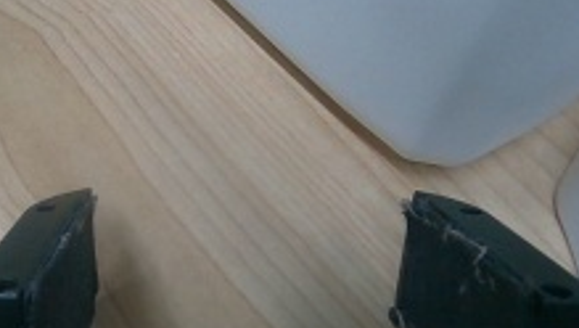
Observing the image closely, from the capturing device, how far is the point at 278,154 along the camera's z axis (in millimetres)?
127

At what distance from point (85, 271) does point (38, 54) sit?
0.073 meters

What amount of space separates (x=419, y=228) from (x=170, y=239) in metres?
0.048

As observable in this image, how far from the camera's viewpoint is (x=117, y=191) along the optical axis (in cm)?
11.6

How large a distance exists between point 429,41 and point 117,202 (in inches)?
2.58

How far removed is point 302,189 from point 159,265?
3.4 cm

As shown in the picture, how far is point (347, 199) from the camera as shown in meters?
0.123

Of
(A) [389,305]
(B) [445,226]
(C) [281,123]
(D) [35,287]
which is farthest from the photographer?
(C) [281,123]

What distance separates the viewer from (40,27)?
0.138 meters

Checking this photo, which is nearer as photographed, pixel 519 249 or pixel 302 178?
pixel 519 249

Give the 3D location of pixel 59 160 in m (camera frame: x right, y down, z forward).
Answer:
(-0.050, -0.001, 0.118)

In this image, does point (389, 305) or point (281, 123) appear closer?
point (389, 305)

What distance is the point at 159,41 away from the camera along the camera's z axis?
0.141m

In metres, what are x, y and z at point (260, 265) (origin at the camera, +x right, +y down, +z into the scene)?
(-0.006, 0.020, 0.112)

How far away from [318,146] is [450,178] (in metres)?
0.029

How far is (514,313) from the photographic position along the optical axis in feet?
0.235

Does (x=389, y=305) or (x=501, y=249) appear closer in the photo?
(x=501, y=249)

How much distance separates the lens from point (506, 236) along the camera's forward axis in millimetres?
83

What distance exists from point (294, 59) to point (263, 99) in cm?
1.1

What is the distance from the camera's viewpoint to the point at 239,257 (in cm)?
11.2

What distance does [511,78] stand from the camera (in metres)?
0.101

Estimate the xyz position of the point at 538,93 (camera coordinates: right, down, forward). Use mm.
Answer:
(42, -12, 109)

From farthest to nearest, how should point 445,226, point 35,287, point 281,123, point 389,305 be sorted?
point 281,123
point 389,305
point 445,226
point 35,287
